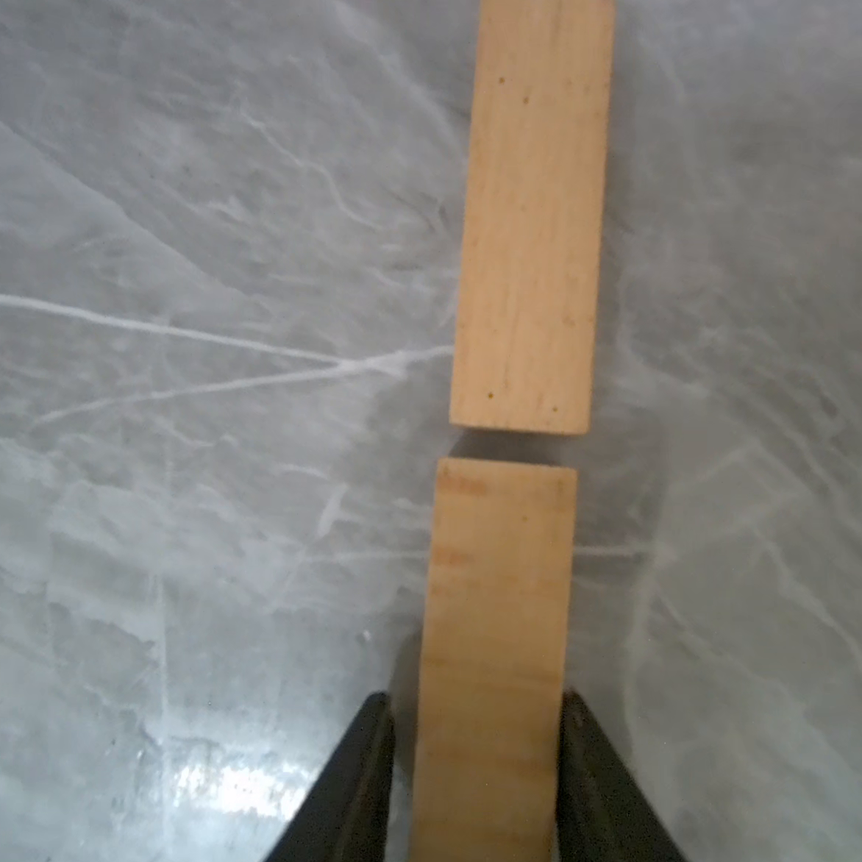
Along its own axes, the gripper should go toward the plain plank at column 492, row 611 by 0.004 meters to the right and 0.026 meters up.
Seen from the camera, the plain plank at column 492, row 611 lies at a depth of 0.084 meters.
